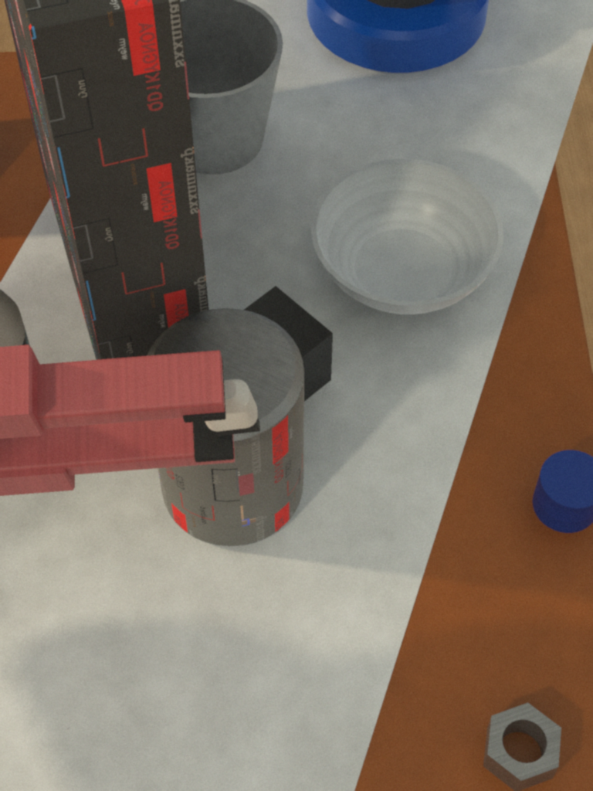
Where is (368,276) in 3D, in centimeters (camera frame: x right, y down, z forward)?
(4.2, -6.9, 77.0)

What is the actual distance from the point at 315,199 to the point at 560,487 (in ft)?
0.82

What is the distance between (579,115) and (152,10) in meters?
1.76

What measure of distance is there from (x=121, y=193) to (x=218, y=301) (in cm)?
20.5

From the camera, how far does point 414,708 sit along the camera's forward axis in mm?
630

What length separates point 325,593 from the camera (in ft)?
2.17

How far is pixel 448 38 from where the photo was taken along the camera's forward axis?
849 mm

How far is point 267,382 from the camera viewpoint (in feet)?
1.97

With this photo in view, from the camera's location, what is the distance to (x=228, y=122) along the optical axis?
773 millimetres

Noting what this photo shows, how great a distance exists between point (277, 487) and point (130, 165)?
177mm

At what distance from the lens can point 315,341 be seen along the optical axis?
695 millimetres

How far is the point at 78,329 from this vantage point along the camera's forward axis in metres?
0.75

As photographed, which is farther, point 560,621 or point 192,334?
point 560,621

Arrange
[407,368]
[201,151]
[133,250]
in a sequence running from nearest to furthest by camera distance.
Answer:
[133,250], [407,368], [201,151]

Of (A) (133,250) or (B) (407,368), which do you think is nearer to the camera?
(A) (133,250)

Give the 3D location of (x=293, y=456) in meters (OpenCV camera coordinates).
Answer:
(-0.001, 0.029, 0.635)

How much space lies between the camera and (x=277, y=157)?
2.714 feet
